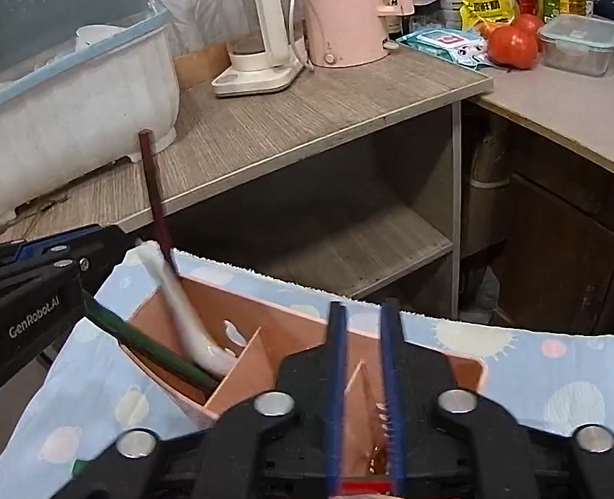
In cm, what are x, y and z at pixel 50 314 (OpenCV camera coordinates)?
(-7.8, 2.1, 11.8)

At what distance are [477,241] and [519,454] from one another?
3.122 ft

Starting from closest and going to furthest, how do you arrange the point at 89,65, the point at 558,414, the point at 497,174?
1. the point at 558,414
2. the point at 89,65
3. the point at 497,174

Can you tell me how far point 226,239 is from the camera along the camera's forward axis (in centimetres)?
98.8

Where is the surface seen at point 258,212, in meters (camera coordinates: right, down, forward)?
(-0.114, -0.085, 1.042)

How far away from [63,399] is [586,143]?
0.663 m

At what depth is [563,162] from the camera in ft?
2.155

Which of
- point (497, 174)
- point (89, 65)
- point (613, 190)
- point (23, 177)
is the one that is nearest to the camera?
point (89, 65)

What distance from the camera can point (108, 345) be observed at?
0.414m

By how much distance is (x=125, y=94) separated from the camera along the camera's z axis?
51.5 cm

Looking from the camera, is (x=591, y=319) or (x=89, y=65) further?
(x=591, y=319)

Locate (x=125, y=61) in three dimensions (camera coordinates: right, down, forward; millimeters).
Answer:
(-232, -225, 489)

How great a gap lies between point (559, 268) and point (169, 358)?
0.804m

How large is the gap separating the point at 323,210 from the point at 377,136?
8.17 inches

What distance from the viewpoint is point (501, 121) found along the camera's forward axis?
0.746 m

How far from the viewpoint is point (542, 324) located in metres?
0.924

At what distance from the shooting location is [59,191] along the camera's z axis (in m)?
0.583

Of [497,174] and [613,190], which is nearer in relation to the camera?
[613,190]

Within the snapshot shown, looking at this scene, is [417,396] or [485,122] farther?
[485,122]

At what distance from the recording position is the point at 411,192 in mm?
930

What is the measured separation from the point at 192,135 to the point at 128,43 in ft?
0.592

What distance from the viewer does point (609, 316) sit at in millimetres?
718

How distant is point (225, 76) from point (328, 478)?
2.493 feet
